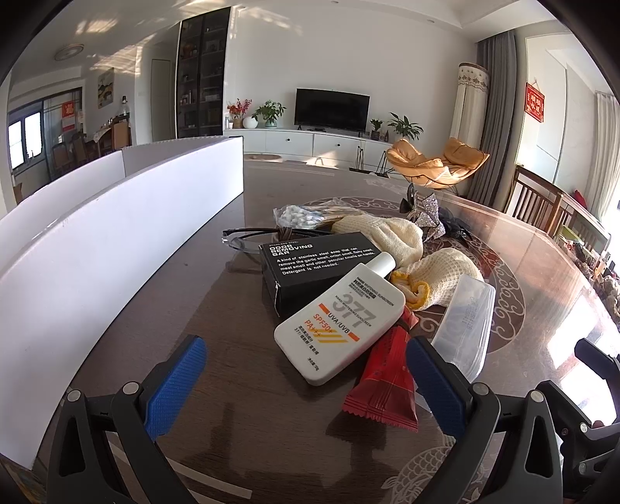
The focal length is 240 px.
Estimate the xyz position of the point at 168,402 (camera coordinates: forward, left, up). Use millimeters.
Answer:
(68, 50, -50)

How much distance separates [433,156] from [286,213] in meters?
2.91

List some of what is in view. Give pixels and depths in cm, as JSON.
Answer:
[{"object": "white sunscreen bottle", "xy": [337, 326], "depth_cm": 13.9}, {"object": "red packet", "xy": [384, 384], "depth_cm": 10.6}, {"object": "white container", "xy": [116, 240], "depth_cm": 14.5}, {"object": "black box", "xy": [310, 268], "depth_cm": 17.5}]

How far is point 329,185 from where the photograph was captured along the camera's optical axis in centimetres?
44.1

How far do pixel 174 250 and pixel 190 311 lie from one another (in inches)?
3.67

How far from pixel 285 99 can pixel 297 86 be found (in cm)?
22.7

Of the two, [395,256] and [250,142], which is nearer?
[395,256]

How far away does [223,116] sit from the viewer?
247.0 centimetres

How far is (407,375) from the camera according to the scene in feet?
0.36

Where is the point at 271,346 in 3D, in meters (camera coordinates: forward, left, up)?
(0.156, 0.022, -0.053)

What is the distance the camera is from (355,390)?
105 millimetres

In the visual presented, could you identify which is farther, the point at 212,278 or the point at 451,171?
the point at 451,171

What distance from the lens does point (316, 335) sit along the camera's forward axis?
13.7 cm

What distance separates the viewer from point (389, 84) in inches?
78.58

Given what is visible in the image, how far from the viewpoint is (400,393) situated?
103 millimetres

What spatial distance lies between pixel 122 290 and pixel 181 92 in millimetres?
3650

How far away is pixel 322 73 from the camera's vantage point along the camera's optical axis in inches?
82.11
